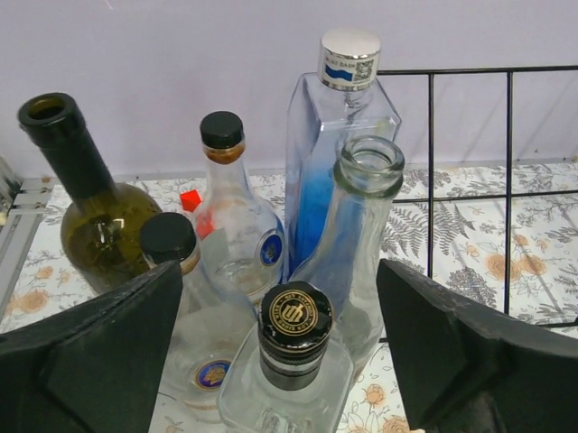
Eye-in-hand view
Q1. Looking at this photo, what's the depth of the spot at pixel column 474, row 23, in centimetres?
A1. 45.0

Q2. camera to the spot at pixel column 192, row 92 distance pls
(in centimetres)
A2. 49.2

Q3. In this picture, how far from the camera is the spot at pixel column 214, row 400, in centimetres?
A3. 28.9

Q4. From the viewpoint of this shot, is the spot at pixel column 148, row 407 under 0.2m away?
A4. Yes

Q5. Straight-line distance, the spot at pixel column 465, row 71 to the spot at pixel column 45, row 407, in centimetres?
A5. 43.6

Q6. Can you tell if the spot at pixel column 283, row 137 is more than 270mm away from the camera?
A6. Yes

